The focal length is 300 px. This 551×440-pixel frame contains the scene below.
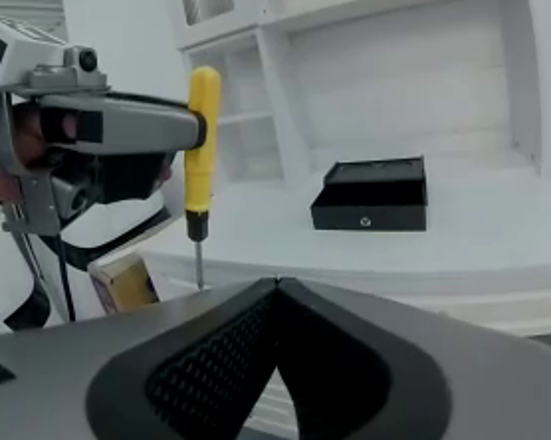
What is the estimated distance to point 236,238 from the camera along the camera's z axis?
0.698 metres

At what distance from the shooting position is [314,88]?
37.47 inches

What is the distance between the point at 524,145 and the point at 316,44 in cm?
72.1

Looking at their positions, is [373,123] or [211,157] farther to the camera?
[373,123]

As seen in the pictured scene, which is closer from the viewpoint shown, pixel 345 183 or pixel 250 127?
pixel 345 183

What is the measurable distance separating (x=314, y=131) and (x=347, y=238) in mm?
555

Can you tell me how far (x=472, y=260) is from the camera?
44.3 centimetres

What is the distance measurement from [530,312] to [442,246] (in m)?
0.189

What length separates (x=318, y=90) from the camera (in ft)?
3.116

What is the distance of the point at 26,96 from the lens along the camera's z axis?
151mm

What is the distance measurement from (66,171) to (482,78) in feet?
3.360

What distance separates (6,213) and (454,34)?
41.58 inches

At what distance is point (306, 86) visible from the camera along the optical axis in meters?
0.959

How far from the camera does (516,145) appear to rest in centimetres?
74.4

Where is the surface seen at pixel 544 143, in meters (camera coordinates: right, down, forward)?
(0.651, -0.147, 0.564)

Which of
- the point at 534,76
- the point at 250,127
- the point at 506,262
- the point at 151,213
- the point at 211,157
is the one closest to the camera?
the point at 211,157

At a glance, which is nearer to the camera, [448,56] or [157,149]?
[157,149]

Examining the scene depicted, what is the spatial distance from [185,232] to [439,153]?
2.666 feet

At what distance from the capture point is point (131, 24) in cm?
116.3

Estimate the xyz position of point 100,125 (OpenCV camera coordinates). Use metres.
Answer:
(-0.103, -0.050, 0.155)

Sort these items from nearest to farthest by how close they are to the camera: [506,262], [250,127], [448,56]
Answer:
[506,262] → [448,56] → [250,127]

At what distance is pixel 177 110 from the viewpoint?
0.164m

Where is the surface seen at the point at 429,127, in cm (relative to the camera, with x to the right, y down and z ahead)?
(49.7, -27.7, 86.6)
